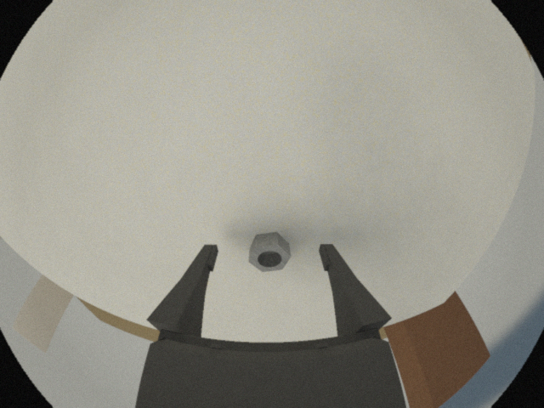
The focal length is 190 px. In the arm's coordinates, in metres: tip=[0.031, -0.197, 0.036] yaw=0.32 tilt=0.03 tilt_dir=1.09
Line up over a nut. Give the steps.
Nut: pixel (272, 258)
Going straight down, the gripper lands at: (267, 229)
Gap right in the picture ≈ 0.004 m
Gap up in the picture ≈ -0.023 m
Picture right, in the arm's axes = (cos(yaw), sin(yaw)) = (cos(0.32), sin(0.32)) = (0.949, 0.315)
Picture up, in the arm's axes = (-sin(yaw), cos(yaw)) = (-0.315, 0.949)
Move = gap right · picture right + gap up · picture up = 0.004 · (0.949, 0.315) + (-0.023) · (-0.315, 0.949) = (0.011, -0.021) m
Goal = tip + move = (0.031, -0.197) + (0.011, -0.021) = (0.042, -0.218) m
Length of the move = √(0.011² + (-0.021)²) = 0.024 m
Lined up before the move (within 0.02 m)? 0.024 ≥ 0.02, so no
